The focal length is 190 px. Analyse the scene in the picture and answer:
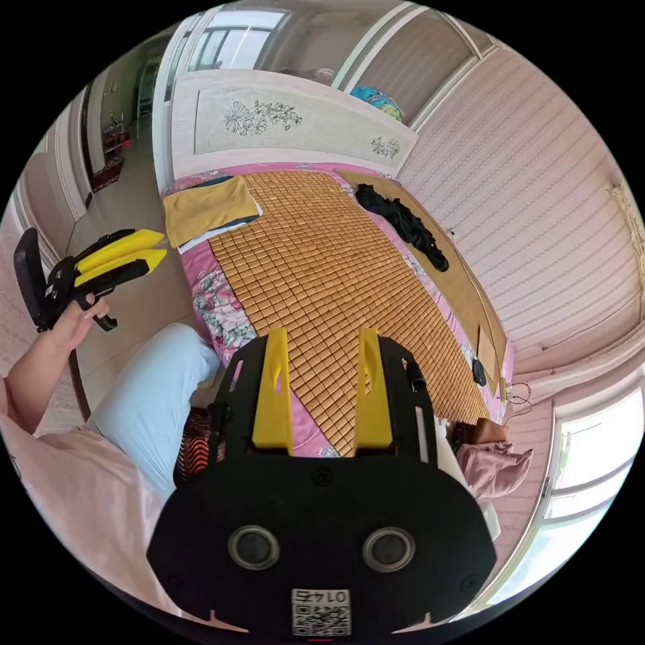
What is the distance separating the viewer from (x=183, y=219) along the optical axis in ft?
1.486

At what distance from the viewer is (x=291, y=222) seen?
0.692m

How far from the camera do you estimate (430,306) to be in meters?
0.861

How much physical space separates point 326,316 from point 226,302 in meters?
0.312

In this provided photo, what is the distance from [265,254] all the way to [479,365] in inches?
49.69

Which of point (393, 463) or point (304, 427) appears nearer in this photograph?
point (393, 463)

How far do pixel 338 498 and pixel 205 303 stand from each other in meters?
0.582

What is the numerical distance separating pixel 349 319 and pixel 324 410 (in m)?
0.308

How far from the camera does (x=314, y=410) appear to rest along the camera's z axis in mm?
496

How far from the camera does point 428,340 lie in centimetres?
77.2

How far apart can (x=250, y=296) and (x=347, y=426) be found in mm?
478

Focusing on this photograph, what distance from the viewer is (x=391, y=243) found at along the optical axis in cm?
91.0

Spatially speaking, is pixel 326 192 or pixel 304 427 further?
pixel 326 192

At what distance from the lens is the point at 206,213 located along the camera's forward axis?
48.5 cm

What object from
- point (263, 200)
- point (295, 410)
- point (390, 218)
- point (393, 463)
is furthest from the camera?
point (390, 218)

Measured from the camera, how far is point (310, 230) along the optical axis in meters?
0.715

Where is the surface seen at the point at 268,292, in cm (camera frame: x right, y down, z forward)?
(-17.2, -11.6, 55.4)

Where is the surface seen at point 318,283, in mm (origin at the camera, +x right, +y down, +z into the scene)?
(-23, -163, 636)

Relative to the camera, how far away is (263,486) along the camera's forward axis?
0.135 ft

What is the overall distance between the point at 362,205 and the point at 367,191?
14.6cm

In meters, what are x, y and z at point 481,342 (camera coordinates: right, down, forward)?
(1.058, 0.078, 1.012)

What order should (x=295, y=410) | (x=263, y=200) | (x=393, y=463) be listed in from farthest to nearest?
(x=263, y=200) → (x=295, y=410) → (x=393, y=463)

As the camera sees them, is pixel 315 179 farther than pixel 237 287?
Yes
